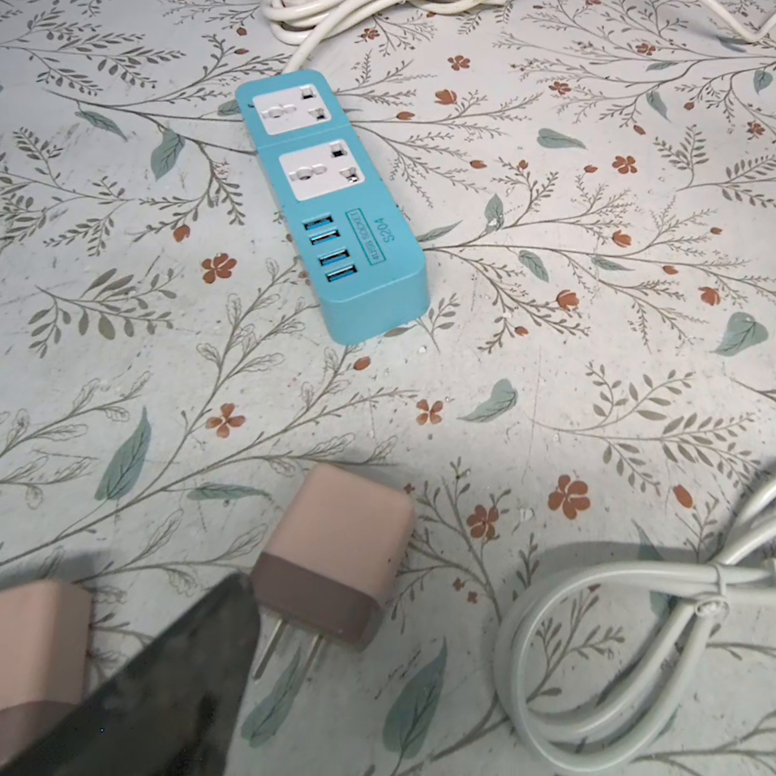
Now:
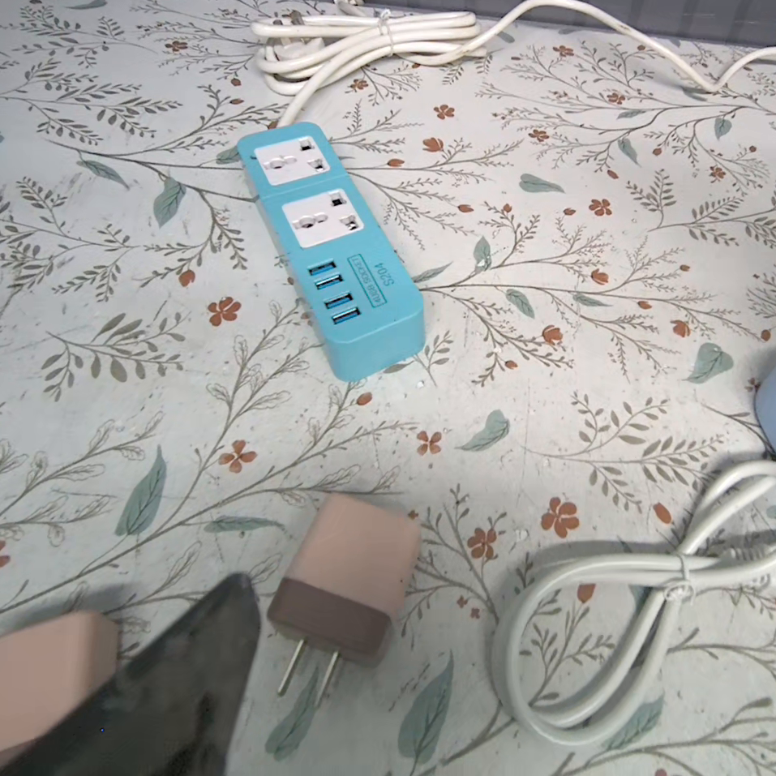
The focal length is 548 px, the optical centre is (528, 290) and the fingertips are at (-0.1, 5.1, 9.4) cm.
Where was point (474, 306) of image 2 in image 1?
[484, 268]
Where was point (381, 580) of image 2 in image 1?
[370, 560]
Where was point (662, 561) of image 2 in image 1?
[695, 572]
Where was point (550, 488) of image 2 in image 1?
[559, 465]
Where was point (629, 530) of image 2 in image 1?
[645, 513]
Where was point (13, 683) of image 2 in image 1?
out of view
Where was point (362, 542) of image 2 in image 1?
[351, 517]
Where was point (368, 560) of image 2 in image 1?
[357, 536]
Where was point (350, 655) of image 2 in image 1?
[334, 638]
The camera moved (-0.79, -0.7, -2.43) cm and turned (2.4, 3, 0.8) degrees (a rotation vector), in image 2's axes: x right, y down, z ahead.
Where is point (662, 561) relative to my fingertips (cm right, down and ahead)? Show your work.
In image 1: (695, 572)
Lens distortion: small, but non-square pixels can throw off triangulation
Depth by eye ≈ 22.9 cm
Right of the camera ≈ 5.6 cm
Down from the camera ≈ 10.6 cm
Offset = (right, down, depth) − fingertips = (5.6, 10.6, 22.9) − (-0.1, 5.1, 9.4) = (5.7, 5.5, 13.5) cm
Between the fingers? no
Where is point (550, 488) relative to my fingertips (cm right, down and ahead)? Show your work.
In image 1: (559, 465)
Lens distortion: small
Without the rotation = (559, 465) rotated by (-2.4, -3, -0.8) degrees = (533, 490)
Disparity in x = 533 − 550 = -17 px
Pixels from centre = 533 − 528 = 5 px
Depth = (focal length × move right − pixels from centre × move ahead) / disparity = (548 × (-0.79) − 5 × (-2.43)) / (-17) = (-432.92 − (-12.15)) / (-17) = -420.77 / (-17) = 24.8 cm
Right of the camera ≈ 1.0 cm
Down from the camera ≈ 8.4 cm
Offset = (right, down, depth) − fingertips = (1.0, 8.4, 24.8) − (-0.1, 5.1, 9.4) = (1.1, 3.3, 15.4) cm
Between the fingers? no
